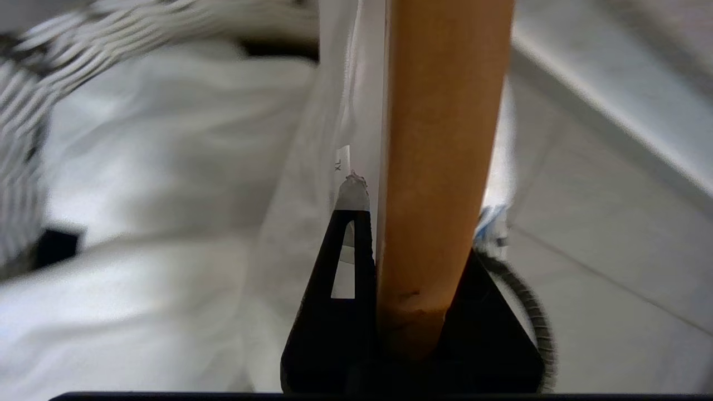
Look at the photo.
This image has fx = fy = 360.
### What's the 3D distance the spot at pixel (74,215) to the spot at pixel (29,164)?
3.4 centimeters.

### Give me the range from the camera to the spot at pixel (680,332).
78.7 centimeters.

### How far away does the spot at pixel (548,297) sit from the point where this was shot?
67.9 centimeters.

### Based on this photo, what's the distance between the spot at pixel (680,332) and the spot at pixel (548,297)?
37.9 centimeters.

